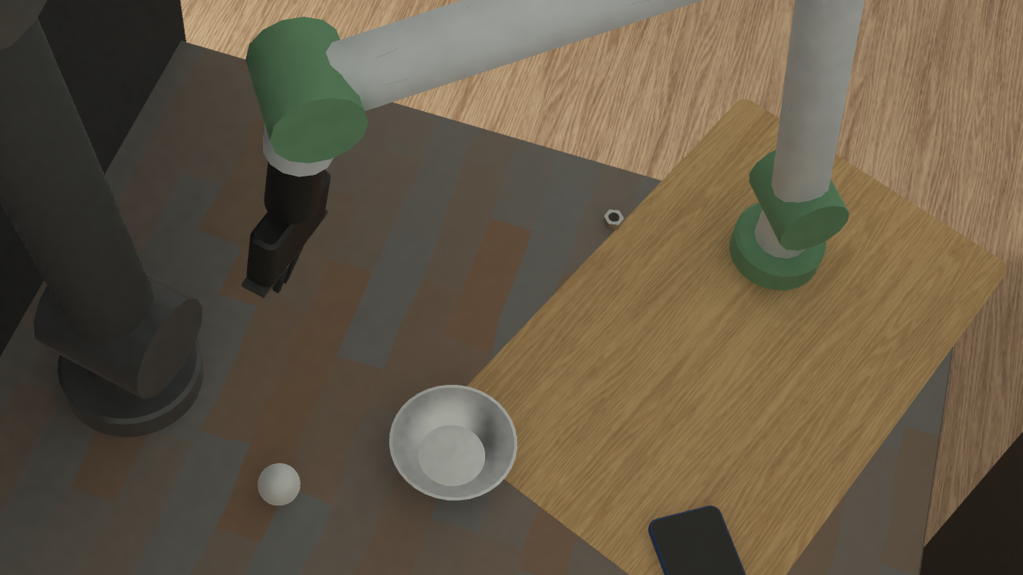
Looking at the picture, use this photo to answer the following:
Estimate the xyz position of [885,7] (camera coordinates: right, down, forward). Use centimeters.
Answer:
(72.9, -54.5, 285.1)

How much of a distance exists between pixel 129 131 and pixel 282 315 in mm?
293

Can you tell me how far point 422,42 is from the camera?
1.104m

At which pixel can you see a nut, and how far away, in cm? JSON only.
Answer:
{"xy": [615, 216], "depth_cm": 160.4}

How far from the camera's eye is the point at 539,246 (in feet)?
5.185

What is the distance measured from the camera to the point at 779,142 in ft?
4.644

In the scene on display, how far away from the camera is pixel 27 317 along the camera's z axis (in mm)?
1477

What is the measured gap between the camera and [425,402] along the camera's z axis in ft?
4.716

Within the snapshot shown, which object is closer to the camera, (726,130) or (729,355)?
(729,355)

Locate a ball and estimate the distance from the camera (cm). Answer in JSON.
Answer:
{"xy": [279, 484], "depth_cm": 136.4}

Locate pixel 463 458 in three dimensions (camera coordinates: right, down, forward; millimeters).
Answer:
(-47, 167, 1432)

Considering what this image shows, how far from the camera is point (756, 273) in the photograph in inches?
61.42

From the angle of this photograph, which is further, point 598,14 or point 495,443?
point 495,443

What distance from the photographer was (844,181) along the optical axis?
1.665m

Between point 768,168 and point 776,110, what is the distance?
4.015ft

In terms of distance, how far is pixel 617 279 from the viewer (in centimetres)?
156.6

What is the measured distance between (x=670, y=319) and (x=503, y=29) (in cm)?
52.3

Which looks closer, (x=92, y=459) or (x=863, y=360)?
(x=92, y=459)

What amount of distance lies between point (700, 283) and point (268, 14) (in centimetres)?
139.1
